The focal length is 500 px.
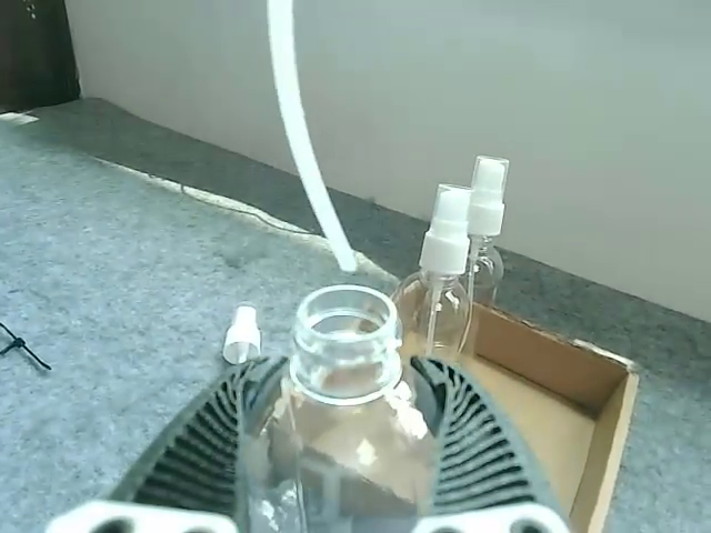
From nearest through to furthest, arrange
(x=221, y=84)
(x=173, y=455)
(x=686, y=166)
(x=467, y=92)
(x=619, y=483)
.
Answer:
(x=173, y=455) → (x=619, y=483) → (x=686, y=166) → (x=467, y=92) → (x=221, y=84)

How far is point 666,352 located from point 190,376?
0.344 meters

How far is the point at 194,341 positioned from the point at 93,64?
0.509 meters

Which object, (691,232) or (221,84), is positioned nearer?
(691,232)

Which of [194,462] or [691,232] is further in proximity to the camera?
[691,232]

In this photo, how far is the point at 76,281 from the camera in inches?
14.63

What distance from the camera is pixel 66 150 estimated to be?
0.550m

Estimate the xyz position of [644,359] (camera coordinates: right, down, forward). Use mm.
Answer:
(206, 68, 374)

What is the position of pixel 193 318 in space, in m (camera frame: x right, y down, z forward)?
(-0.122, 0.036, 0.353)

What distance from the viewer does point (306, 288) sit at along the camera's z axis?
1.303 ft

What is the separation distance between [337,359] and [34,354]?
0.977 feet

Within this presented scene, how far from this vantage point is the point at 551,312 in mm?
408

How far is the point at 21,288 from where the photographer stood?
359 millimetres

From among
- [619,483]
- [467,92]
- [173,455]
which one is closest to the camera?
[173,455]

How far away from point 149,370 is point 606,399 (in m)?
0.282

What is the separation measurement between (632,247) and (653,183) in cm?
5.7

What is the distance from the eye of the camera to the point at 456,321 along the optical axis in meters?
0.251

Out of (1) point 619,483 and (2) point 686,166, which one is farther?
(2) point 686,166

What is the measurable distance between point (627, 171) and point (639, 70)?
7.6 cm

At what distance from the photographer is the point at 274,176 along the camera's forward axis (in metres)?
0.557

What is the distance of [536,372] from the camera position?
0.331 m

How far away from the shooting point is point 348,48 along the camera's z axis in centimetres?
47.2

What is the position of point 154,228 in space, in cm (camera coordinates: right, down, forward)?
(-18.8, -3.5, 44.3)
